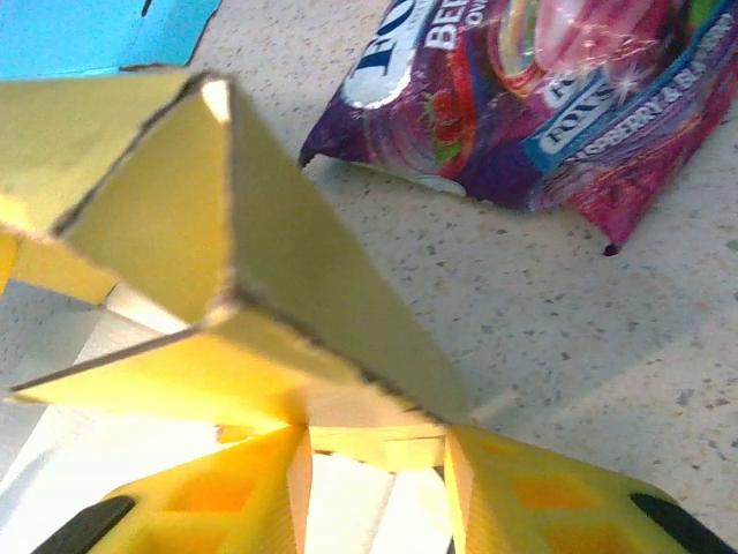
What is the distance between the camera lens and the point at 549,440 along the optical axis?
5.67 inches

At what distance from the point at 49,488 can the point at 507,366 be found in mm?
225

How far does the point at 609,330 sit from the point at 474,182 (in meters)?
0.071

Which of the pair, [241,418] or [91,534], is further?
[241,418]

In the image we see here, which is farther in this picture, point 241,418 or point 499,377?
point 499,377

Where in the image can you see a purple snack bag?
[543,104]

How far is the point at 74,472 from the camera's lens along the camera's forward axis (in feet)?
0.707

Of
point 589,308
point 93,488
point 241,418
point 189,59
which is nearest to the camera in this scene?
point 241,418

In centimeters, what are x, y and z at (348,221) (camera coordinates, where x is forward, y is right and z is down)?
(20.6, -1.0, -2.8)

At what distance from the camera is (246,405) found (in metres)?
0.084

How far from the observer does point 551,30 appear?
5.81 inches

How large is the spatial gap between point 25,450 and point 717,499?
29.8 centimetres

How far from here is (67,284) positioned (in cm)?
23.1

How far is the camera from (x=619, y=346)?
5.73 inches

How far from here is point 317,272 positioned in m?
0.065

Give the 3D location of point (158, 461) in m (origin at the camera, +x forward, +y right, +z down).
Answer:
(0.199, -0.094, 0.080)

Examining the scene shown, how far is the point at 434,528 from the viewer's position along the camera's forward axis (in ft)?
0.484
